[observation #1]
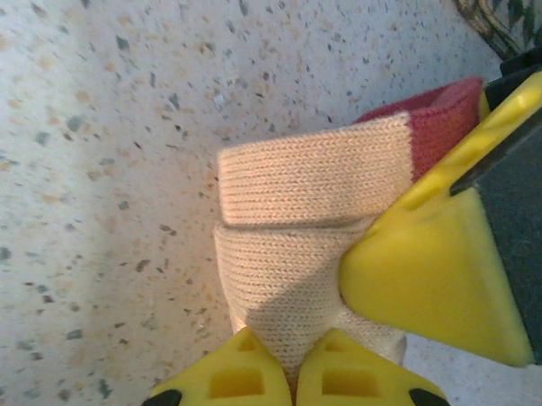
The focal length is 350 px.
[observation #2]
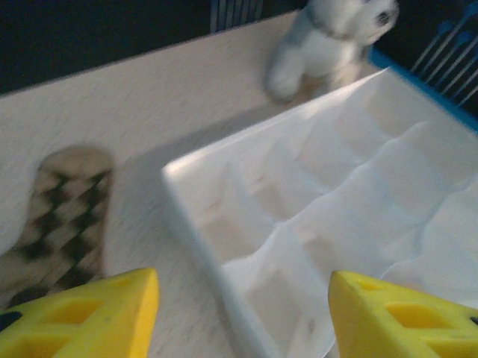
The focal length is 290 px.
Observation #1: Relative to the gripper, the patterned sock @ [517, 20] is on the right.
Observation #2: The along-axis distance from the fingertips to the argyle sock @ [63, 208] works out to 189 mm.
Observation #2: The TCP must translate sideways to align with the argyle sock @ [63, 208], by 192 mm to the left.
